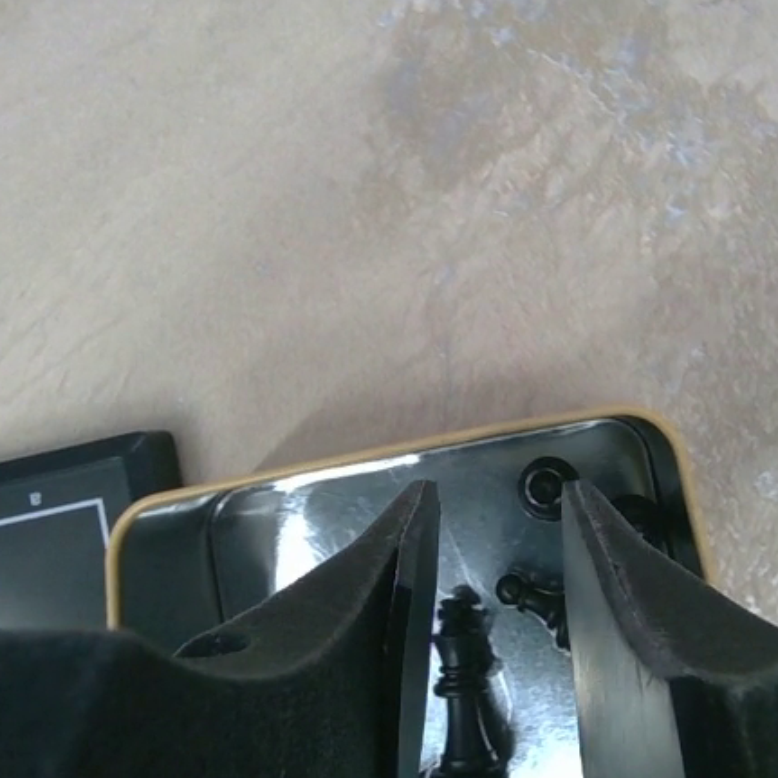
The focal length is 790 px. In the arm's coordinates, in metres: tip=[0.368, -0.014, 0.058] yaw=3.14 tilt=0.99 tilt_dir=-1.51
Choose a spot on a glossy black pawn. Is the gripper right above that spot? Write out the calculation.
Glossy black pawn: pixel (522, 594)
Where the gripper would land: (517, 495)
Error right in the picture ≈ 0.001 m
Error up in the picture ≈ -0.024 m
Picture right, in the arm's axes = (cos(yaw), sin(yaw)) = (cos(3.14), sin(3.14)) = (-1.000, 0.002)
Picture up, in the arm's axes = (-sin(yaw), cos(yaw)) = (-0.002, -1.000)
Move = error right × picture right + error up × picture up = 0.001 × (-1.000, 0.002) + (-0.024) × (-0.002, -1.000) = (-0.001, 0.024) m
Goal = tip + move = (0.368, -0.014) + (-0.001, 0.024) = (0.367, 0.010) m
Length of the move = √((-0.001)² + 0.024²) = 0.024 m
Lined up (within 0.02 m)? 0.024 ≥ 0.02, so no
